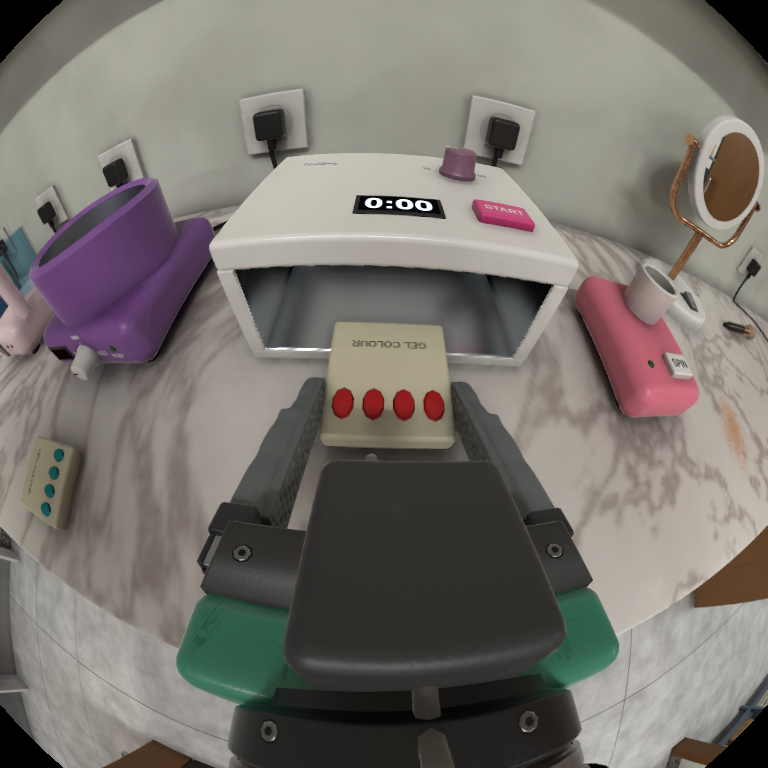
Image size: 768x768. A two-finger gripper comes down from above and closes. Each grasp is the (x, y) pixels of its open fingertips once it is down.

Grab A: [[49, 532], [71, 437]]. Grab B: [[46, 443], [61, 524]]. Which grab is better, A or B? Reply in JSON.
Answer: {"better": "A", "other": "too_narrow"}

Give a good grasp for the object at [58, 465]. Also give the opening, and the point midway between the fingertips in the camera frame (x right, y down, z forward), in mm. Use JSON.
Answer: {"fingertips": [[40, 527], [66, 435]], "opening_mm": 89, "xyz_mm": [-285, 83, 134]}

